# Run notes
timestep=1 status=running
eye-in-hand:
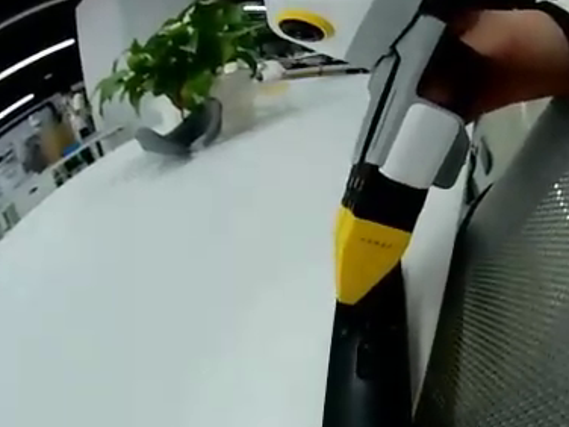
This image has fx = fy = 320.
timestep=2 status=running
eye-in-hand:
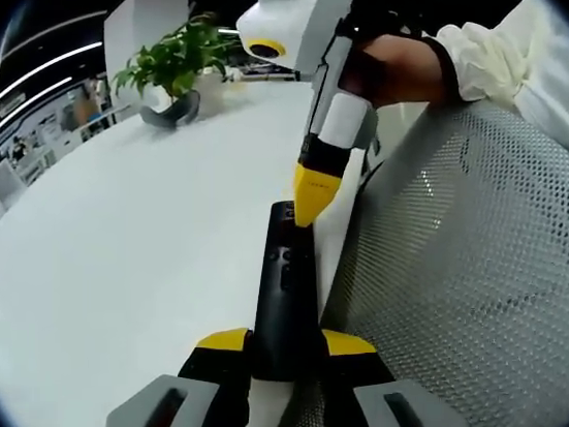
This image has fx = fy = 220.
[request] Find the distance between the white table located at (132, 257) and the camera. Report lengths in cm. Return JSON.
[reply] {"result_cm": 17.0}
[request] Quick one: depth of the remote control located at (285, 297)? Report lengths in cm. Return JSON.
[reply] {"result_cm": 12.8}
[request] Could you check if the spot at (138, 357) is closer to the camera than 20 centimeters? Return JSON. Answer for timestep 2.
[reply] {"result": true}
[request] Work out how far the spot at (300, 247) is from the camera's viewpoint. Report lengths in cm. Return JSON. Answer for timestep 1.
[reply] {"result_cm": 23.9}
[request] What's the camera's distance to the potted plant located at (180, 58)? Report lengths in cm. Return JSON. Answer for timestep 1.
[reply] {"result_cm": 56.0}
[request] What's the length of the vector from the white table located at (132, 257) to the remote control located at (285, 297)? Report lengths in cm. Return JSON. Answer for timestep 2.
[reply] {"result_cm": 15.3}
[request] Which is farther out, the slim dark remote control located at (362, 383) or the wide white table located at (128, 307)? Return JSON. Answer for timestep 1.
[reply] {"result": "wide white table"}
